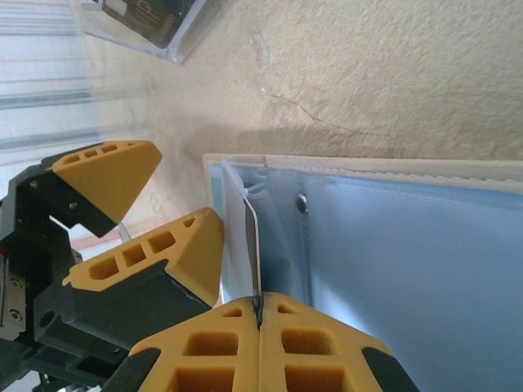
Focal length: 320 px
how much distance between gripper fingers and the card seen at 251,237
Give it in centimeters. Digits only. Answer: 2
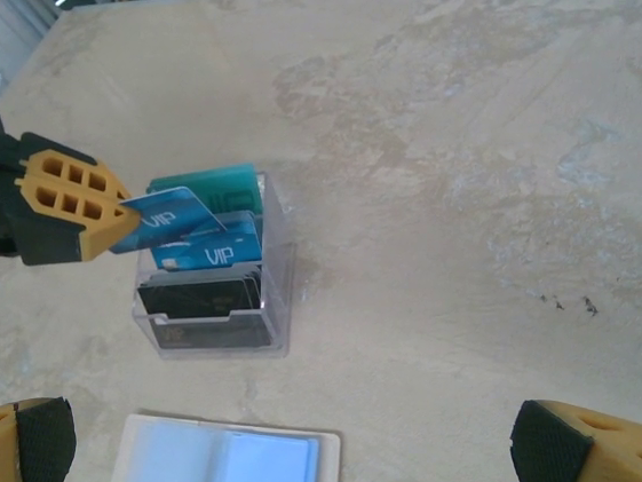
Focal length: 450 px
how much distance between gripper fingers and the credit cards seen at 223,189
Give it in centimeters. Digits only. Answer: 25
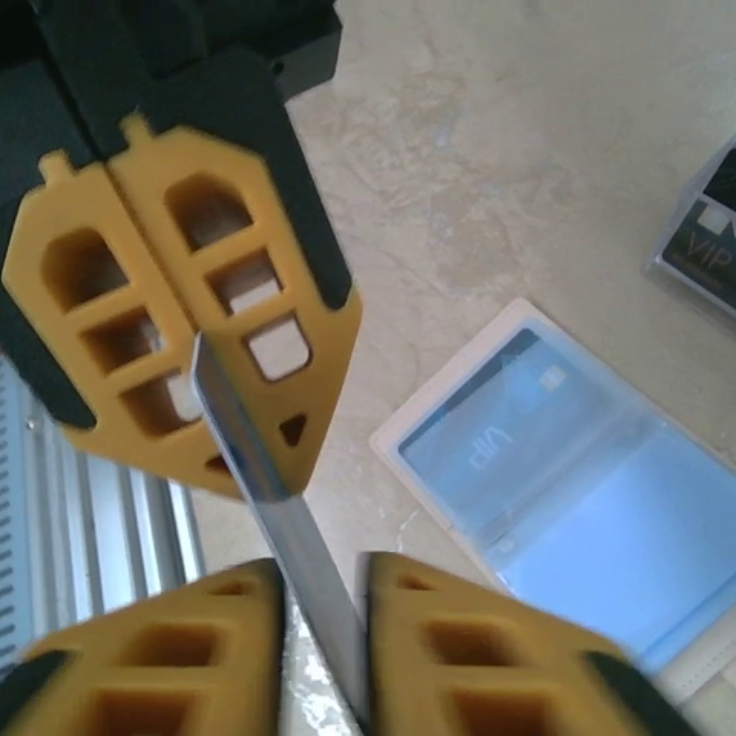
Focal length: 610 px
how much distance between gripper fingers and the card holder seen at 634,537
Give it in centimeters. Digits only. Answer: 20
